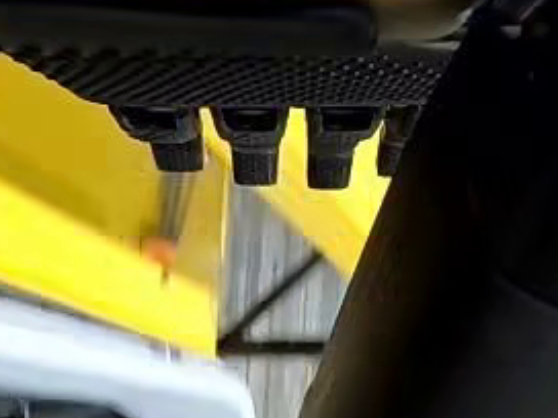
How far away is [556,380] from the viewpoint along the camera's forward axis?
0.197 ft

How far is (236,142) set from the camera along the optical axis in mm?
146

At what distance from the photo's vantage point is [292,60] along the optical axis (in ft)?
0.248

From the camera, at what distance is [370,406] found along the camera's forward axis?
0.223ft

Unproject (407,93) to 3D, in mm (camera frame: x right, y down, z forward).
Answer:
(18, -17, 90)

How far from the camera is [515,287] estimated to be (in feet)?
0.188

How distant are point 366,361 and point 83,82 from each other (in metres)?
0.054

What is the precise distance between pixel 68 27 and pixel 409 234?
45mm

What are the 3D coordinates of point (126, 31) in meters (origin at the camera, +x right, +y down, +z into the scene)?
(-0.017, -0.020, 0.071)

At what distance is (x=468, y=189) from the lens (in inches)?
2.26

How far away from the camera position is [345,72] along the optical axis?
0.083m

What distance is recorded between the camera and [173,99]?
0.092m

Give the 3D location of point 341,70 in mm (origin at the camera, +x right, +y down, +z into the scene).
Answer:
(8, -18, 83)

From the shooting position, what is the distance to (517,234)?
2.17 inches

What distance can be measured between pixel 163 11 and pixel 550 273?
1.85 inches
